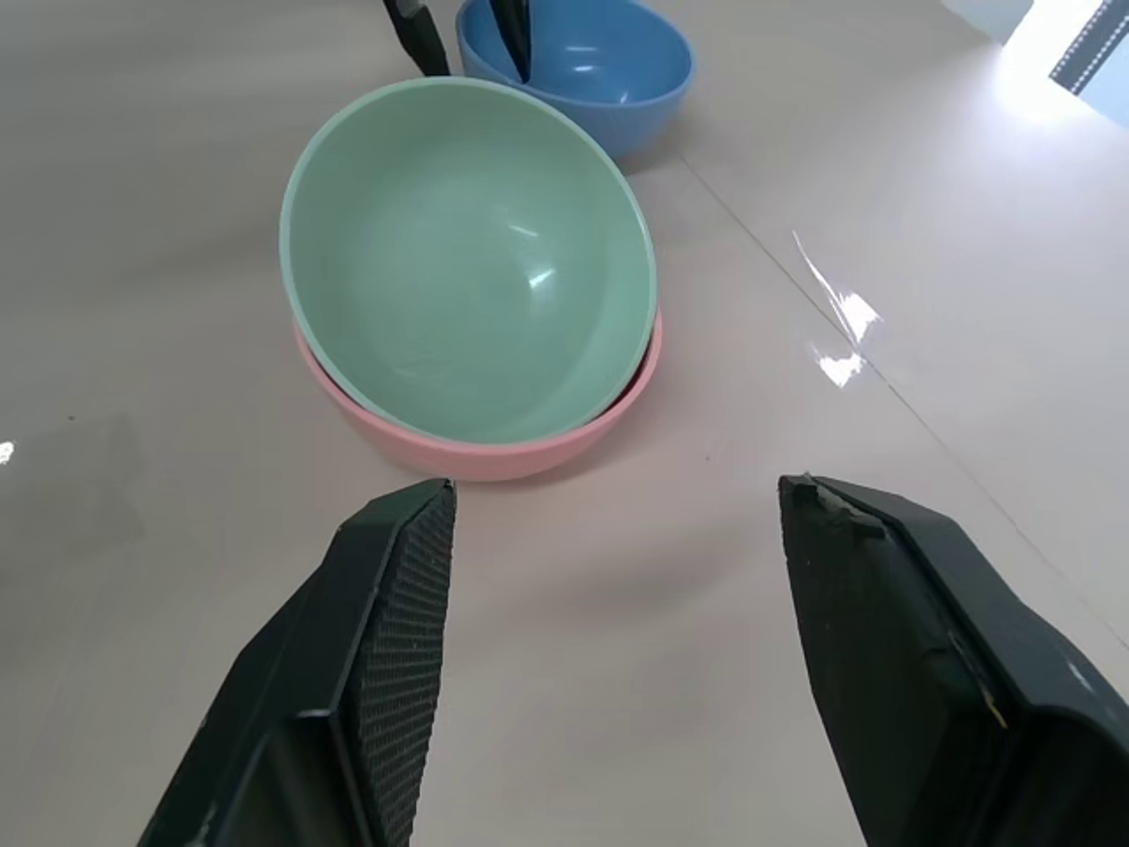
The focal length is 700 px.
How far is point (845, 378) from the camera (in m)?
0.337
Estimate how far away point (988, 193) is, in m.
0.457
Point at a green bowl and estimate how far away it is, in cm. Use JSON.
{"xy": [468, 256], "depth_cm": 27.9}
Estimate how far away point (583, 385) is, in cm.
26.9
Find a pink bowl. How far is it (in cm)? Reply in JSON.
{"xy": [477, 463], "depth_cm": 23.0}
